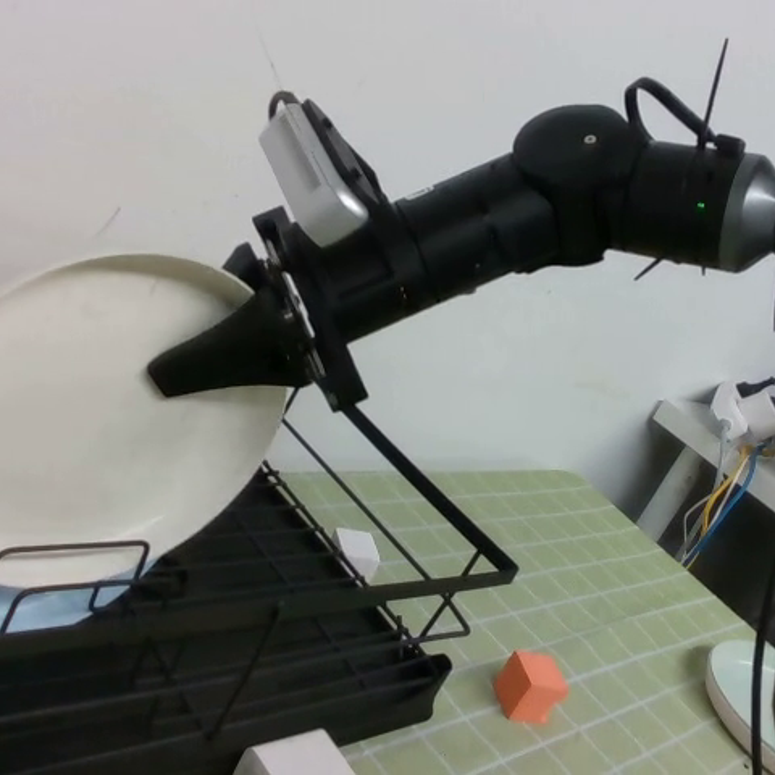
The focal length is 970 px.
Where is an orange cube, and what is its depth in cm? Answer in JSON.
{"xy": [528, 685], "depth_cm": 76.0}
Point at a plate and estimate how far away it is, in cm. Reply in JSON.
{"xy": [84, 456], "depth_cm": 52.0}
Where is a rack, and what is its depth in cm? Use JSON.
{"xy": [178, 654], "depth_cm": 61.9}
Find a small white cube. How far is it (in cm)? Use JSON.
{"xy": [357, 544], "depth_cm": 80.0}
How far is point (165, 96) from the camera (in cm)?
66.0
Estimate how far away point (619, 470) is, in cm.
146.5
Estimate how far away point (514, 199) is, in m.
0.508
